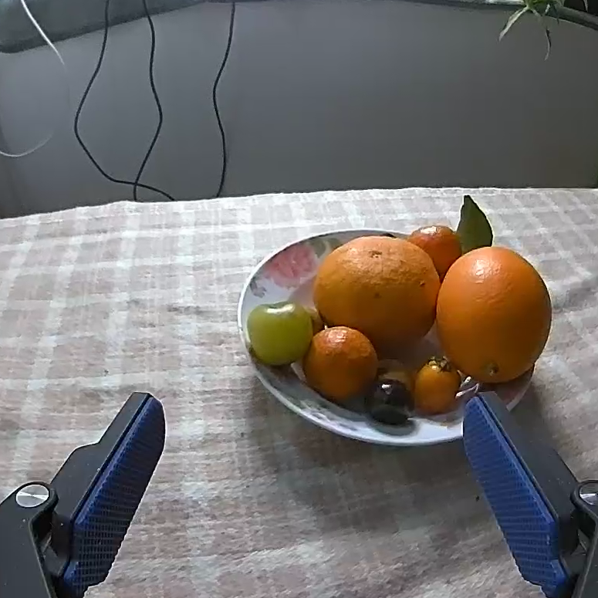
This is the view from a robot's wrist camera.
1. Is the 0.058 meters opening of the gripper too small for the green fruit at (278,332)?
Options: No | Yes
No
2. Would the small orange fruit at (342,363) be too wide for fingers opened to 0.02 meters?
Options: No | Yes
Yes
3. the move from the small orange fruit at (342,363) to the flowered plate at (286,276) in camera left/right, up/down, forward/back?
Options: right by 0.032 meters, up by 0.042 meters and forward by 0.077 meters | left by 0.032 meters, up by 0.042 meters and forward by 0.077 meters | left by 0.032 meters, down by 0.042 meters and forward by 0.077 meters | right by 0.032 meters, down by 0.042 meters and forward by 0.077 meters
left by 0.032 meters, up by 0.042 meters and forward by 0.077 meters
